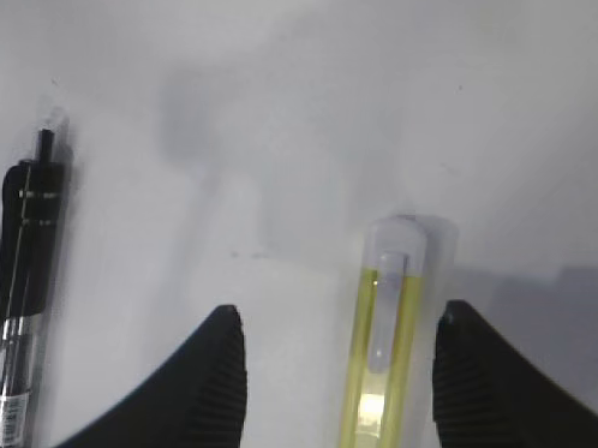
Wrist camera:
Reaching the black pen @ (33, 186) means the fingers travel 3 in to the left, 0 in up and 2 in forward.
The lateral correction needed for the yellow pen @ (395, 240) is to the right.
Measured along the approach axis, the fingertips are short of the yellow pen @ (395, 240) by 1 in.
